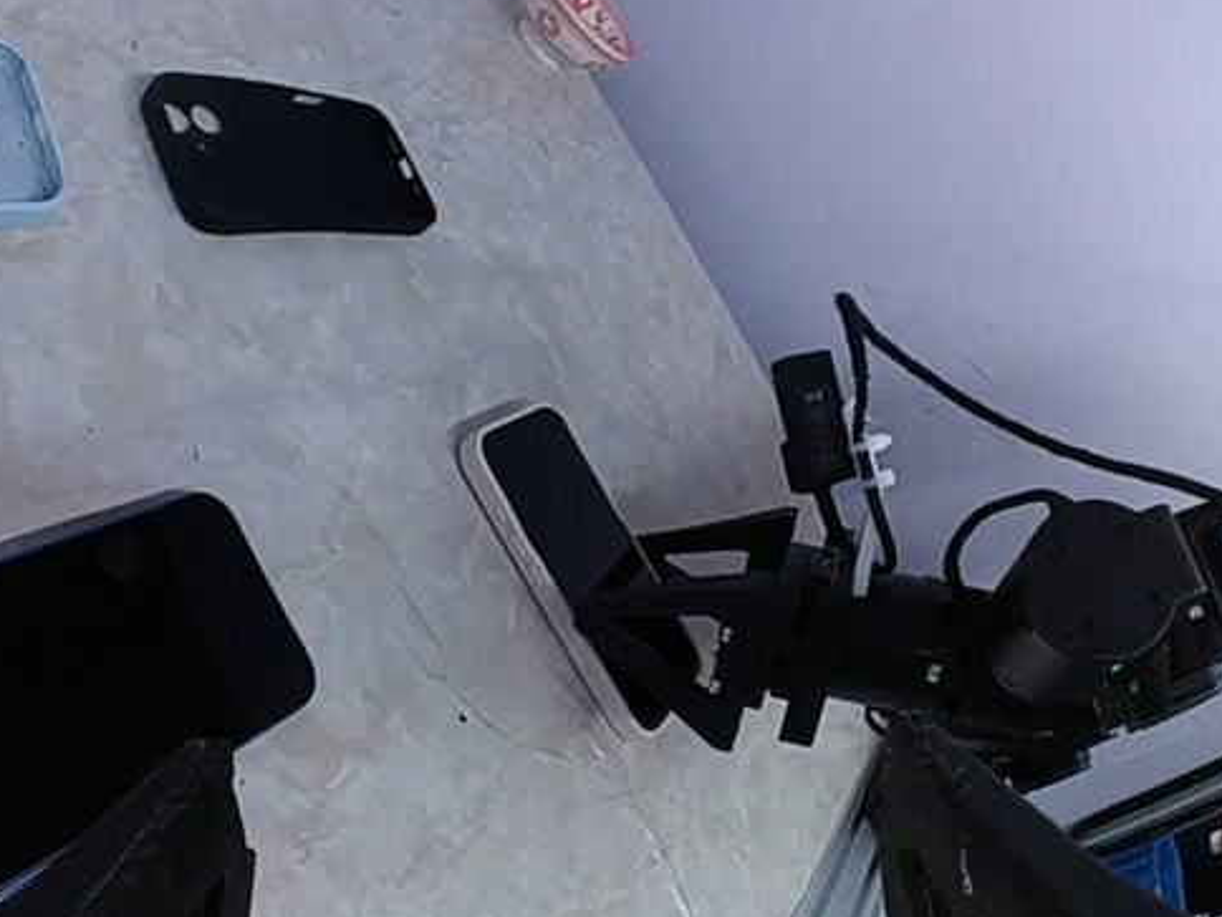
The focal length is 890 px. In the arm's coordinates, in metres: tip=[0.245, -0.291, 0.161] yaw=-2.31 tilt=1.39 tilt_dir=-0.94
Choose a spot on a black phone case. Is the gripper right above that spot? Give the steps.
Black phone case: pixel (281, 160)
Going straight down, the gripper lands at: (84, 894)
Offset right in the image ≈ -0.018 m (as if seen from straight overhead; perspective puts the point's pixel right of the landing spot)
Offset up in the image ≈ 0.287 m
Image right, in the arm's axes = (cos(yaw), sin(yaw)) = (cos(-2.31), sin(-2.31)) = (-0.674, -0.739)
Image up, in the arm's axes = (-sin(yaw), cos(yaw)) = (0.739, -0.674)
Move = offset right * image right + offset up * image up = -0.018 * (-0.674, -0.739) + 0.287 * (0.739, -0.674) = (0.224, -0.180) m
Target = tip + move = (0.245, -0.291) + (0.224, -0.180) = (0.469, -0.471) m
Length of the move = sqrt(0.224^2 + (-0.180)^2) = 0.287 m
Lined up (within 0.02 m)? 0.287 >= 0.02, so no
